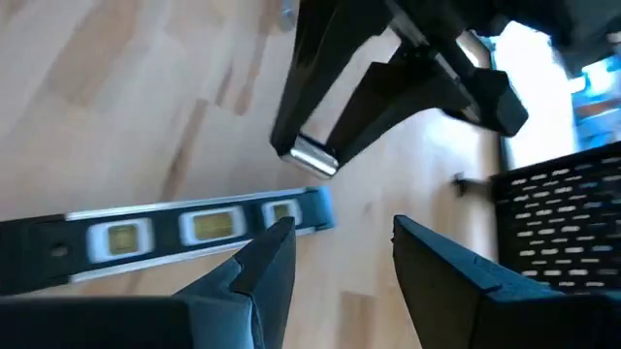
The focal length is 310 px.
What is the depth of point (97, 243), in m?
0.18
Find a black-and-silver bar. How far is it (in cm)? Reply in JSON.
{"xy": [76, 246], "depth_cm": 17.8}
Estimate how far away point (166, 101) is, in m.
0.24
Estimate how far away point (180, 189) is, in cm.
23.3
